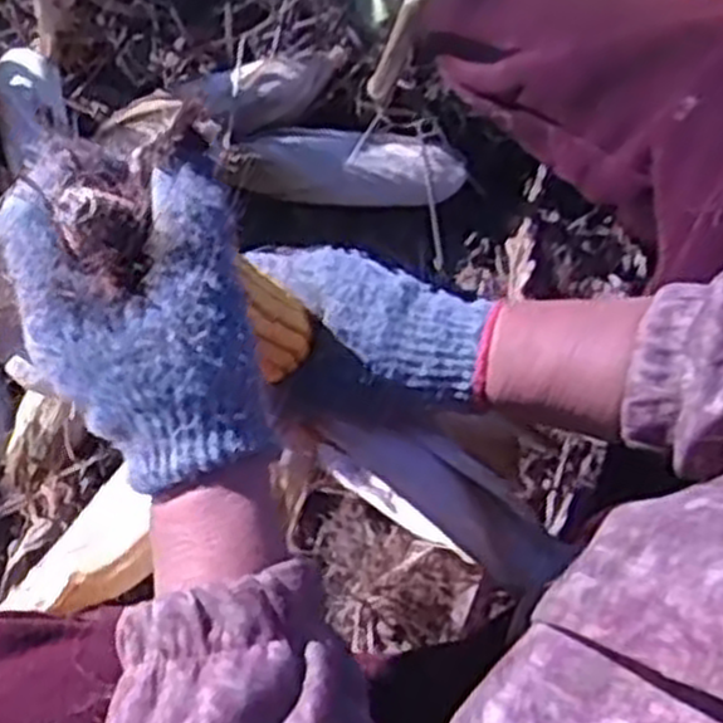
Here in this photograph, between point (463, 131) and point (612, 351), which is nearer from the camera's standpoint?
point (612, 351)

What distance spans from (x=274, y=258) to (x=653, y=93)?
329 mm

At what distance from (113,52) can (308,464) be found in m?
0.564

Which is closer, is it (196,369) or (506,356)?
(196,369)

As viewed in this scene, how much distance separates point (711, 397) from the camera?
45.4 cm

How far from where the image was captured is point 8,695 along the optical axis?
375 mm

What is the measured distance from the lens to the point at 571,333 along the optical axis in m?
0.491

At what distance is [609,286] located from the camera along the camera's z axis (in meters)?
0.993

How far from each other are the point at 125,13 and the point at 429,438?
61.2 cm

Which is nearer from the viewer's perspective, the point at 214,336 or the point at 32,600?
the point at 214,336

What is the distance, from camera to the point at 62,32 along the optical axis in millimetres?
900

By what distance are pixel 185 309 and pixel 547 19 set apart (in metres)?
0.557

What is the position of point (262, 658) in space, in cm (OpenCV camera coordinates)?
(-3.6, 10.5, 34.5)

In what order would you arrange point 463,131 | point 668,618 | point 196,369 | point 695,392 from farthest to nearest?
1. point 463,131
2. point 695,392
3. point 196,369
4. point 668,618

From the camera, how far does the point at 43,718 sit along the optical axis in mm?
374

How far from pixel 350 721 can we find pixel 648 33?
1.779 ft

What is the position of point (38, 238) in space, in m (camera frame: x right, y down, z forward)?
(-0.120, -0.045, 0.356)

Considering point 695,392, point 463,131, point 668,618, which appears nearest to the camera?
point 668,618

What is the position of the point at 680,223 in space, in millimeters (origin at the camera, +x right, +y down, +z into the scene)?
(186, -81, 650)

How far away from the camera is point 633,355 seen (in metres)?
0.472

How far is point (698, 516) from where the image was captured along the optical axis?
31.4 centimetres

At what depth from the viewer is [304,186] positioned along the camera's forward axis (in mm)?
913

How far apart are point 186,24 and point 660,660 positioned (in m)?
0.794
